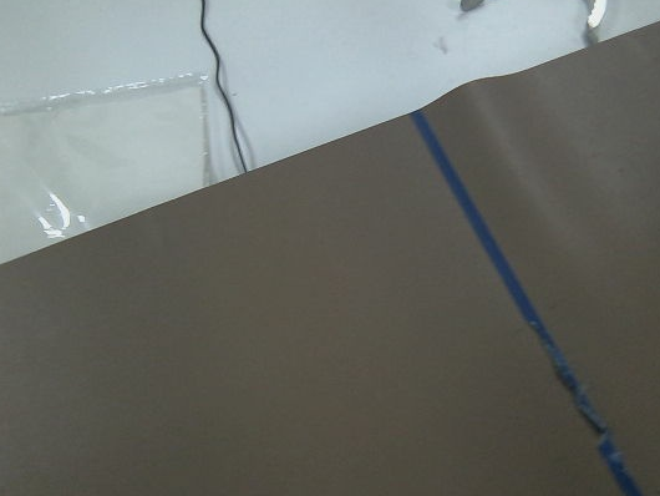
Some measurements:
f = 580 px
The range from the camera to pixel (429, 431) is 15.0 in.
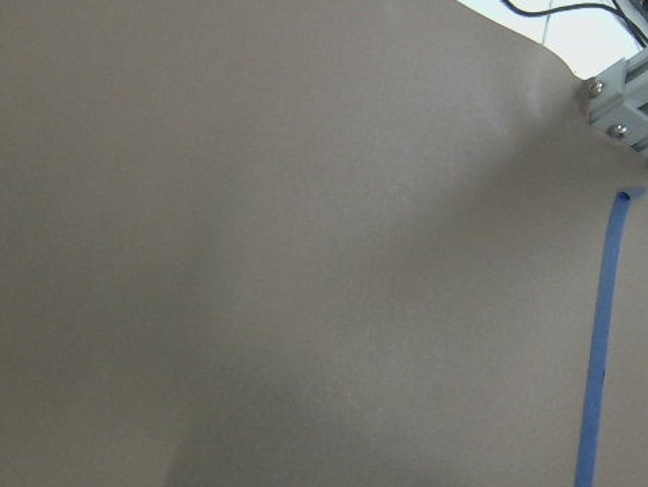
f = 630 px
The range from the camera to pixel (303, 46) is 11.4 in.
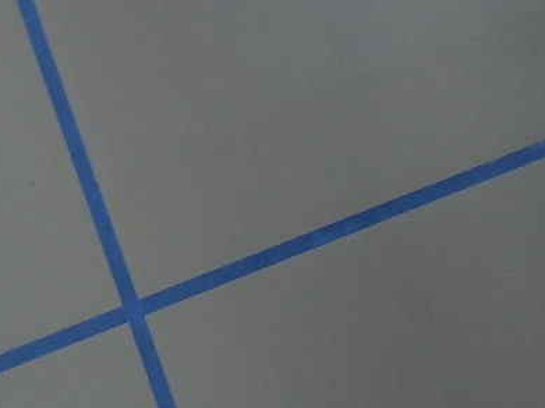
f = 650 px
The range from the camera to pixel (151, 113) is 15.7 in.
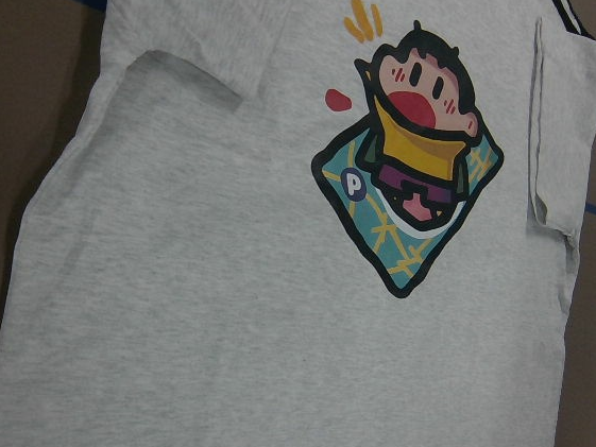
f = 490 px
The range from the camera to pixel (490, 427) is 17.9 in.
